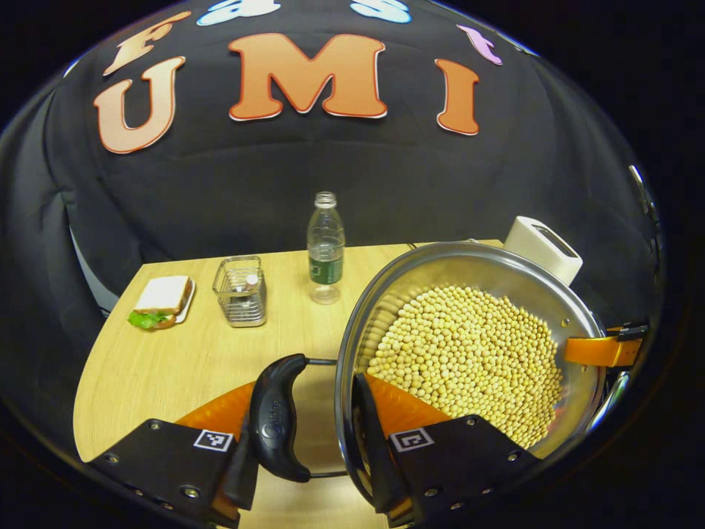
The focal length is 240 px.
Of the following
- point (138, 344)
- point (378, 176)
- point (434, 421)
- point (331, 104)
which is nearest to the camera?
point (434, 421)

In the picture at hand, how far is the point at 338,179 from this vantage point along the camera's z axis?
563 mm

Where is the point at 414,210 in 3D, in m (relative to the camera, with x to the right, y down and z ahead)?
(0.190, -0.180, 0.670)

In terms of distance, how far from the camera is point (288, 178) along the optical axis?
53.4 centimetres

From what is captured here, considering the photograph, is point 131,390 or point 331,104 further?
point 331,104

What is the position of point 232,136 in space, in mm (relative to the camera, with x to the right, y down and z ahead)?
(-262, -347, 420)

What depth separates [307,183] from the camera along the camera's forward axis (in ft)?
1.815

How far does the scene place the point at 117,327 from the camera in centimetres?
30.8

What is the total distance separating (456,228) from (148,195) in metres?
0.964

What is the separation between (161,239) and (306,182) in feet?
1.611

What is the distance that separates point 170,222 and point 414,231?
0.749 metres

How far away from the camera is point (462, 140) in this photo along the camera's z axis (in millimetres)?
531

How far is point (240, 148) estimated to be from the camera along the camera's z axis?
1.464 feet

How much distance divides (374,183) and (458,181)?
0.893 ft

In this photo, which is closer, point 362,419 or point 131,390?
point 362,419

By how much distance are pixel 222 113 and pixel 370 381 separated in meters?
0.613

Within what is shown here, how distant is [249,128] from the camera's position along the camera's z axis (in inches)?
16.55

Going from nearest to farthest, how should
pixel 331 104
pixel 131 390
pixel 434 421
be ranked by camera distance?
1. pixel 434 421
2. pixel 131 390
3. pixel 331 104

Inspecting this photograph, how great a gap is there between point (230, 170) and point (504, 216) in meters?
0.925

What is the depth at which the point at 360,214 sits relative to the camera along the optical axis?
646 mm

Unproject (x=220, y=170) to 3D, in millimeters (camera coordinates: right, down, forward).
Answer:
(-313, -269, 470)

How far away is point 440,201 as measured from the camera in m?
0.663

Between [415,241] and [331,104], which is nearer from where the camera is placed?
[331,104]
